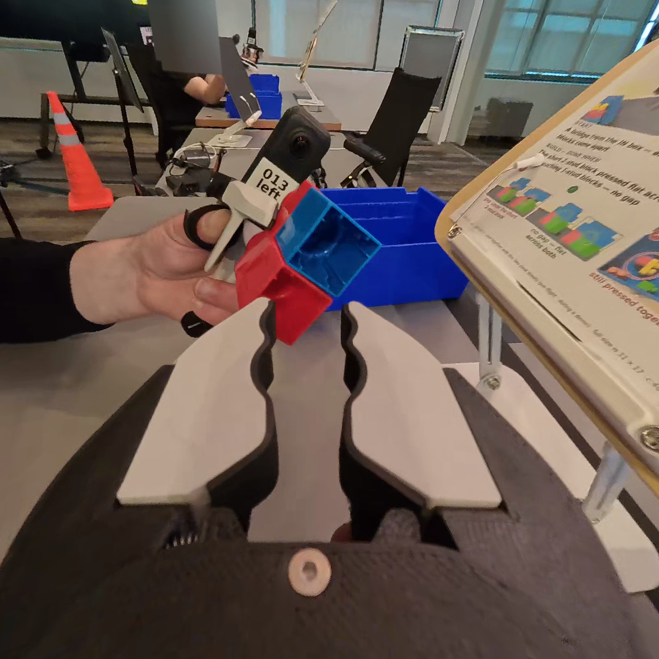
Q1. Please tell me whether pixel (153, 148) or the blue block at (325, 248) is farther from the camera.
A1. The more distant is pixel (153, 148).

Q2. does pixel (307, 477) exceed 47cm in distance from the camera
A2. no

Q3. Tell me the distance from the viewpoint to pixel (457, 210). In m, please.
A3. Roughly 0.334m from the viewpoint.

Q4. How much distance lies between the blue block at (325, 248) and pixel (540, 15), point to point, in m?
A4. Approximately 6.322m.

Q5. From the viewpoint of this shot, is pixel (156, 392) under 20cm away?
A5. yes

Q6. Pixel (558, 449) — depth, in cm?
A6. Estimated at 35.1cm.

